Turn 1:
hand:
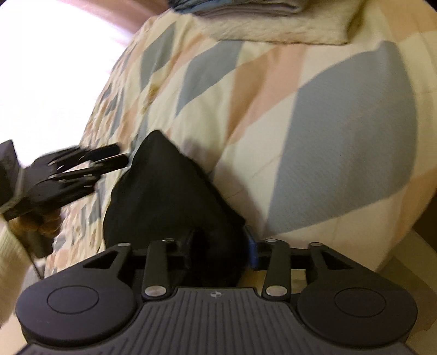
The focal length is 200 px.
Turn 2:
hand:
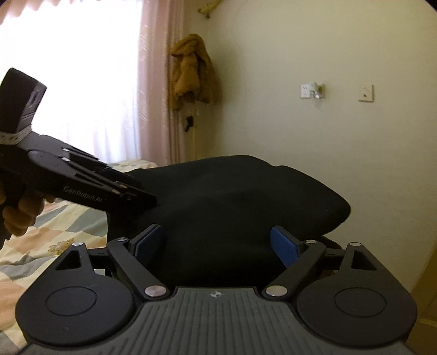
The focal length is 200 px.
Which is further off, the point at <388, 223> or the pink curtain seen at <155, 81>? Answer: pink curtain seen at <155, 81>
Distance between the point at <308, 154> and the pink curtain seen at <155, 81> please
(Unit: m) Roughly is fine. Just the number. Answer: 1.49
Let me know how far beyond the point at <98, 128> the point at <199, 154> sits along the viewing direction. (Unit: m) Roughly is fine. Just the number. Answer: 0.50
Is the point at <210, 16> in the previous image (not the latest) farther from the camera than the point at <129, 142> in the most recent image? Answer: nope
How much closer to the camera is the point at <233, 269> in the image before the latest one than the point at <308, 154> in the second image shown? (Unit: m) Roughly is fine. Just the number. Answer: 1.03
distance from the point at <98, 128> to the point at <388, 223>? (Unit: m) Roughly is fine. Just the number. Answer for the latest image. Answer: 2.25
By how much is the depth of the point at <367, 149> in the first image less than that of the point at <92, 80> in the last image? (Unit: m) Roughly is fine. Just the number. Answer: 1.31
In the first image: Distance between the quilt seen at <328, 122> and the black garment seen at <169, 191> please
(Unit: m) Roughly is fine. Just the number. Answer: 0.15
